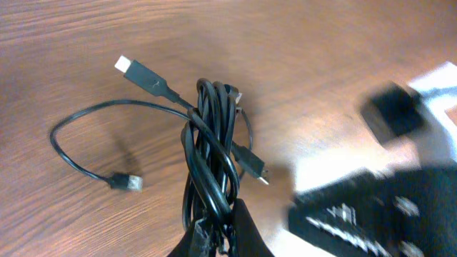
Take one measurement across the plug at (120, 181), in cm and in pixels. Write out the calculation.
Physical size ≈ 2.9 cm
Edge pixels: (108, 180), (141, 184)
Apparent size = √((141 - 108)² + (184 - 180)²) = 33 px
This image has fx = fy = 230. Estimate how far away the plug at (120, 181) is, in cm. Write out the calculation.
Depth = focal length × physical size / apparent size = 230 × 2.9 / 33 = 20.2 cm
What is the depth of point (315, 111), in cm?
30.6
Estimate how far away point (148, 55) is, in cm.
24.9
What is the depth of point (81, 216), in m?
0.20
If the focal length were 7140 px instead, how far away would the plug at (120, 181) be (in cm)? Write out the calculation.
Depth = focal length × physical size / apparent size = 7140 × 2.9 / 33 = 627.5 cm
